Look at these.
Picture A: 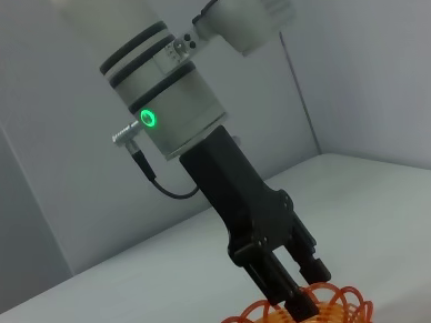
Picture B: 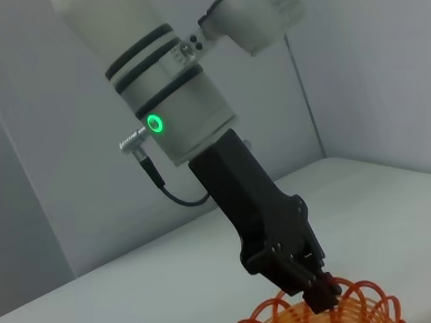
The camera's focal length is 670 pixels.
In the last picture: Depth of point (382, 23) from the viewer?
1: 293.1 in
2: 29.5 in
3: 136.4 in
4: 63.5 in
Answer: 2
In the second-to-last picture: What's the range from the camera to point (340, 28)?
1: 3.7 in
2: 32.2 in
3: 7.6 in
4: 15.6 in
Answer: 2
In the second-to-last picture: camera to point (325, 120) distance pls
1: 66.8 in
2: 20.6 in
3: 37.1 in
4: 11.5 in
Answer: 3
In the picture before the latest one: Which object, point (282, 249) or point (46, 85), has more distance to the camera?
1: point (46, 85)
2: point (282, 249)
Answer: 1
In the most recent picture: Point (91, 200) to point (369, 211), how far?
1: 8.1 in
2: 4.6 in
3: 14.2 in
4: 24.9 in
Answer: 3
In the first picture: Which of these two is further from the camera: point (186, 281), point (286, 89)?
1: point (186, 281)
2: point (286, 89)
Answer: 2
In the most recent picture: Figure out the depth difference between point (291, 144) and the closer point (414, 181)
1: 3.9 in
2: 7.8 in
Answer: 2
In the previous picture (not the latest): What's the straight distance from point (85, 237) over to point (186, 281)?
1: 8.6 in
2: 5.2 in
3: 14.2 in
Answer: 1
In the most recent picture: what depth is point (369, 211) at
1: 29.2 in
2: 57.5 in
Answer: 1
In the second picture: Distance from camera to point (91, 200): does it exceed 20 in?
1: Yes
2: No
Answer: 1
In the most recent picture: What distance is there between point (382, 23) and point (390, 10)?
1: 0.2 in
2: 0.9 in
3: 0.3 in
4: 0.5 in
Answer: 2
